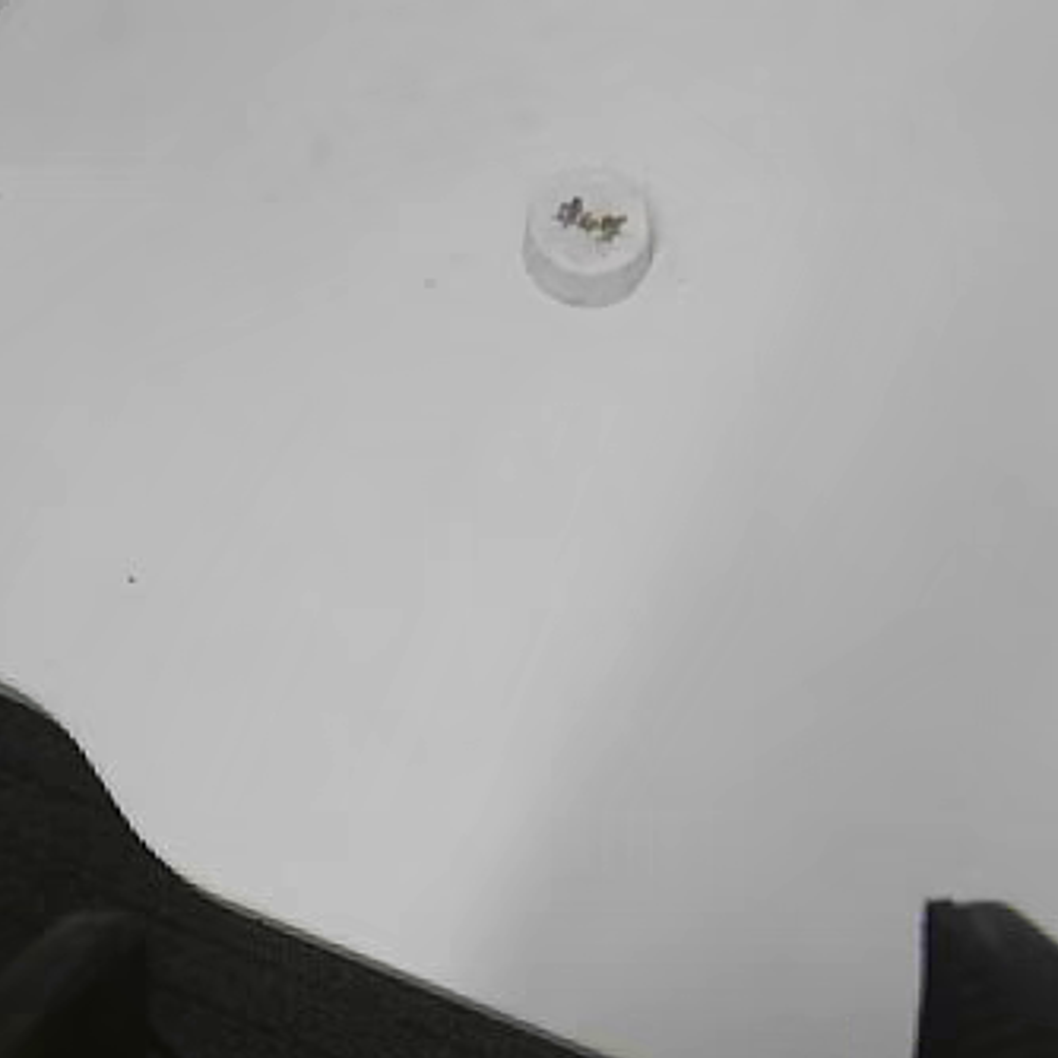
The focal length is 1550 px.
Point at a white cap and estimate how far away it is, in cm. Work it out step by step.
Pixel: (590, 239)
Edge pixels: (527, 239), (650, 239)
Size in pixels = 650 - 527 = 123 px
Real size ~ 2.8 cm
Distance from the camera = focal length * real size / size in pixels = 1550 * 2.8 / 123 = 35.3 cm
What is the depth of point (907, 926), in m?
0.31
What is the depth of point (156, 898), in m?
1.00
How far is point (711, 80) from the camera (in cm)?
37.2
